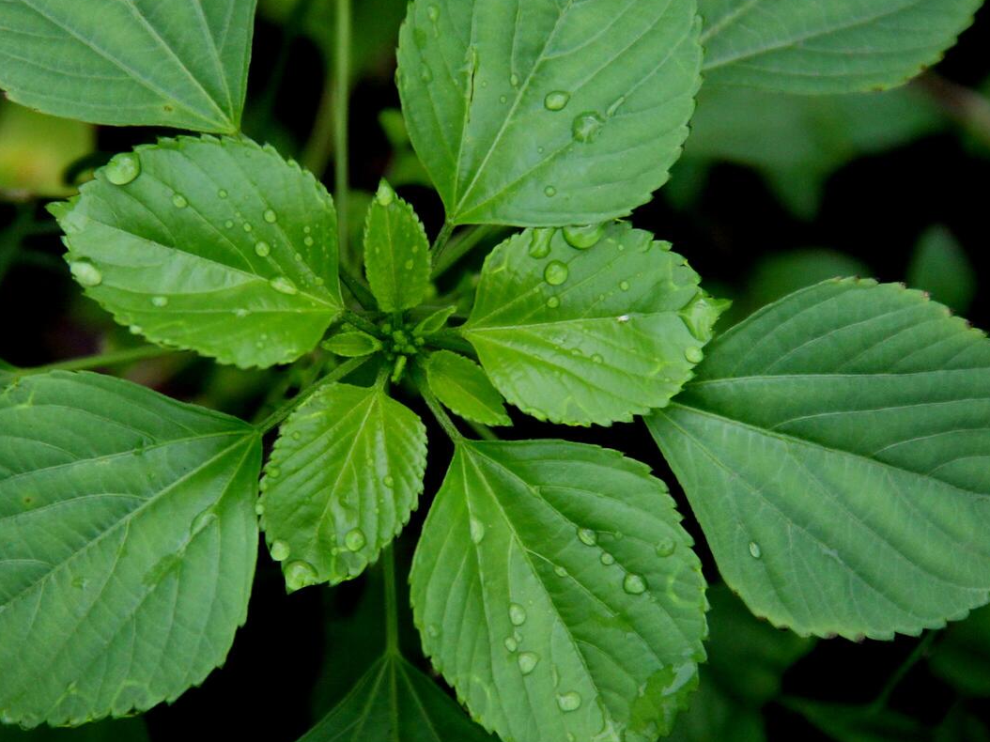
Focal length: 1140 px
Q1. What's the range from the camera to the out-of-focus leaf near (942, 269)? [metres] No need to be exact.
A1. Looking through the camera, the out-of-focus leaf near (942, 269) is about 0.18 m away.

Q2. Tell me the width of the out-of-focus leaf near (942, 269) in the real world. [metres] No need to be exact.
A2. The width of the out-of-focus leaf near (942, 269) is 0.01 m.

